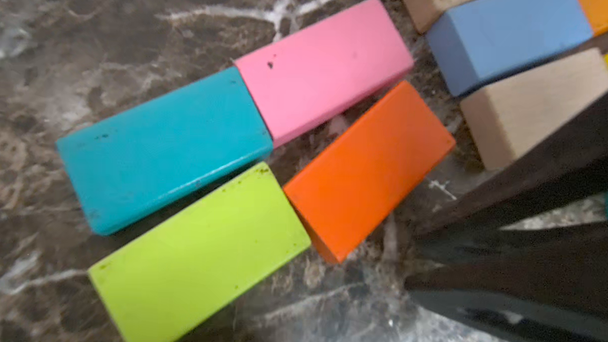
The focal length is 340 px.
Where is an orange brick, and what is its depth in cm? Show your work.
Location: (366, 172)
Opposite edges: (307, 229), (432, 113)
Apparent size = √((432 - 307)² + (229 - 113)²) = 171 px
True size ≈ 6.2 cm
Distance from the camera = focal length × true size / apparent size = 340 × 6.2 / 171 = 12.3 cm
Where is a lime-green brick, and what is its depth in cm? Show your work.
Location: (178, 273)
Opposite edges: (112, 317), (291, 207)
Apparent size = √((291 - 112)² + (317 - 207)²) = 210 px
True size ≈ 6.1 cm
Distance from the camera = focal length × true size / apparent size = 340 × 6.1 / 210 = 9.9 cm
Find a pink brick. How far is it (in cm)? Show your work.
Location: (332, 63)
Opposite edges: (306, 27), (346, 108)
Apparent size = √((346 - 306)² + (108 - 27)²) = 90 px
True size ≈ 3.0 cm
Distance from the camera = focal length × true size / apparent size = 340 × 3.0 / 90 = 11.3 cm
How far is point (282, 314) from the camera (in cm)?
11.8
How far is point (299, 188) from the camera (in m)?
0.11
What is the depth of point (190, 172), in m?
0.11
